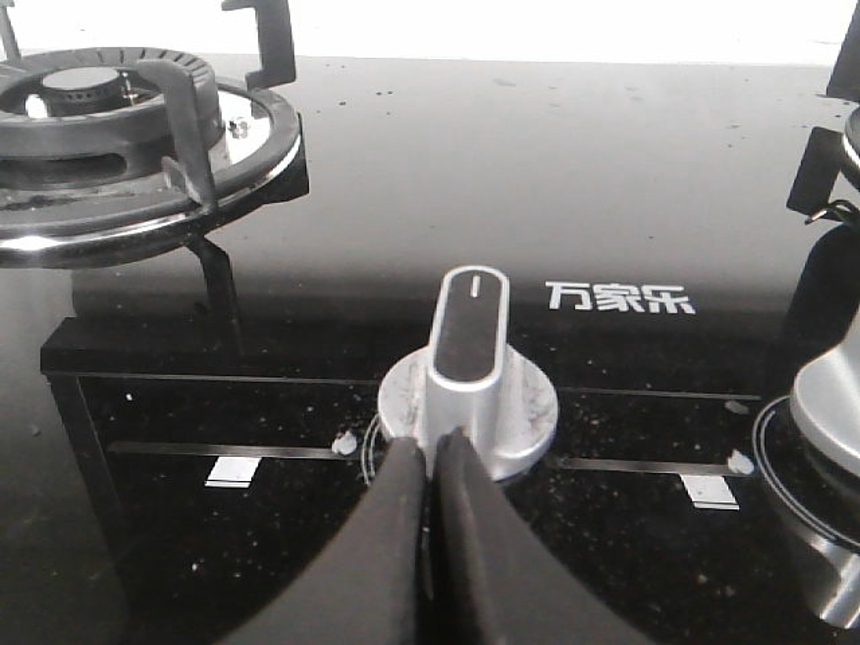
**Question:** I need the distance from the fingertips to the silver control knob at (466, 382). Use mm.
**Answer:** 21 millimeters

